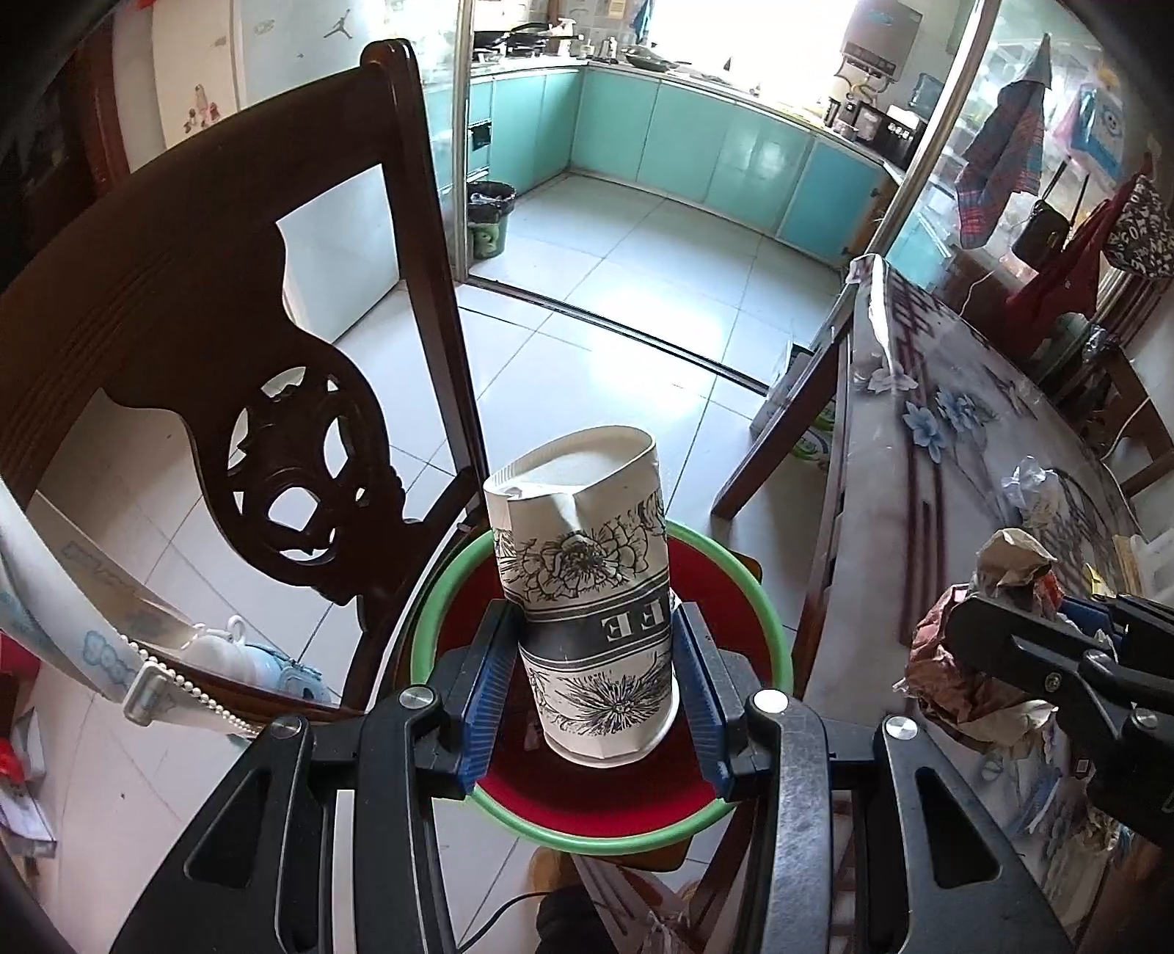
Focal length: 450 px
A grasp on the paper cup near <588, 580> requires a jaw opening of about 3.8 cm.
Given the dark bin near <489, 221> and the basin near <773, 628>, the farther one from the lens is the dark bin.
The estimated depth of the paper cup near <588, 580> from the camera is 10.6 cm.
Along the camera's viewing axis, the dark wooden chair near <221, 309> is 17.2 cm out.
